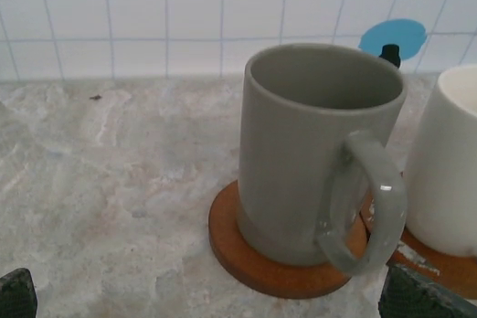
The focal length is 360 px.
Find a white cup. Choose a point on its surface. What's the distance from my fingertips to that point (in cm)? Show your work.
Where the fingertips would meet: at (207, 286), depth ≈ 9.6 cm
White cup: at (460, 162), depth ≈ 18.6 cm
Ahead = object depth - fingertip depth = 18.6 - 9.6 = 9.0 cm
Right of the fingertips ≈ 13.4 cm
Down from the fingertips ≈ -3.4 cm
Straight-line distance = √(ahead² + right² + down²) = √(9.0² + 13.4² + (-3.4)²) = 16.5 cm
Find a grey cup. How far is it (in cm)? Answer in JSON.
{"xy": [313, 153], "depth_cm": 16.6}
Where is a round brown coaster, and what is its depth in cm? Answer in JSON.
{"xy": [277, 264], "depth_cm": 22.7}
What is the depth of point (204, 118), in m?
0.385
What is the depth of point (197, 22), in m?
0.459
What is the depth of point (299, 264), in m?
0.223
